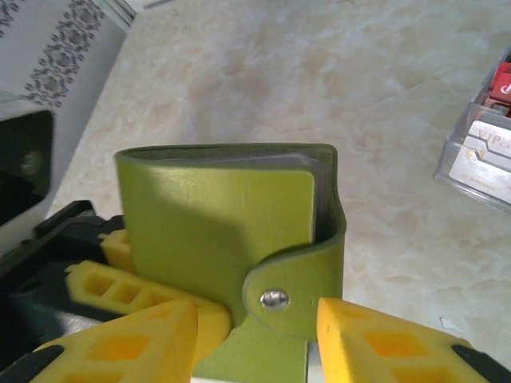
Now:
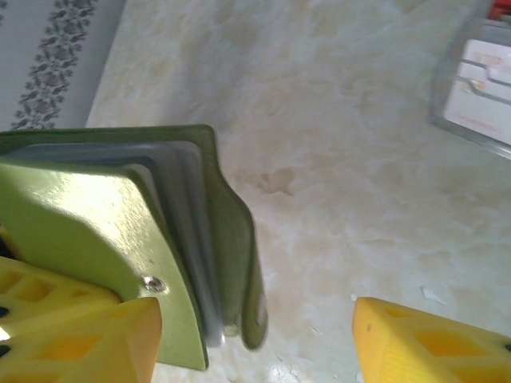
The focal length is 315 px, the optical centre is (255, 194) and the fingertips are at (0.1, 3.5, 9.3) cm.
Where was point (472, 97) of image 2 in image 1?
[474, 163]
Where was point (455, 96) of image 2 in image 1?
[459, 161]
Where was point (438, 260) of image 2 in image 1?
[452, 294]
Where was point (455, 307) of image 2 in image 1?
[471, 334]
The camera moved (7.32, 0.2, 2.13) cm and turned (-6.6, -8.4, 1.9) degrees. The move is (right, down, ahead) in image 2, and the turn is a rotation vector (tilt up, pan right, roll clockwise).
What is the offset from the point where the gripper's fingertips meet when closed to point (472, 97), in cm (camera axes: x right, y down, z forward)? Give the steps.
Match in image 1: (474, 163)
Lens distortion: small
With the camera's turn undone = (474, 163) rotated by (6.6, 8.4, -1.9) degrees = (555, 110)
Parallax in x = 555 − 472 = 83 px
Pixels from centre = 555 − 255 = 300 px
Depth = (focal length × move right − pixels from centre × move ahead) / parallax = (315 × 7.32 − 300 × 2.13) / 83 = (2305.8 − 639) / 83 = 1666.8 / 83 = 20.1 cm
Right of the camera ≈ 14.0 cm
Down from the camera ≈ -6.3 cm
Offset = (right, down, depth) − fingertips = (14.0, -6.3, 20.1) − (0.1, 3.5, 9.3) = (13.9, -9.8, 10.8) cm
Between the fingers? no
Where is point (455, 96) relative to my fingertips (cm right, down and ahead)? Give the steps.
Match in image 1: (459, 161)
Lens distortion: small
With the camera's turn undone = (459, 161) rotated by (6.6, 8.4, -1.9) degrees = (536, 109)
Parallax in x = 536 − 455 = 81 px
Pixels from centre = 536 − 255 = 281 px
Depth = (focal length × move right − pixels from centre × move ahead) / parallax = (315 × 7.32 − 281 × 2.13) / 81 = (2305.8 − 598.53) / 81 = 1707.27 / 81 = 21.1 cm
Right of the camera ≈ 13.6 cm
Down from the camera ≈ -6.7 cm
Offset = (right, down, depth) − fingertips = (13.6, -6.7, 21.1) − (0.1, 3.5, 9.3) = (13.5, -10.2, 11.8) cm
Between the fingers? no
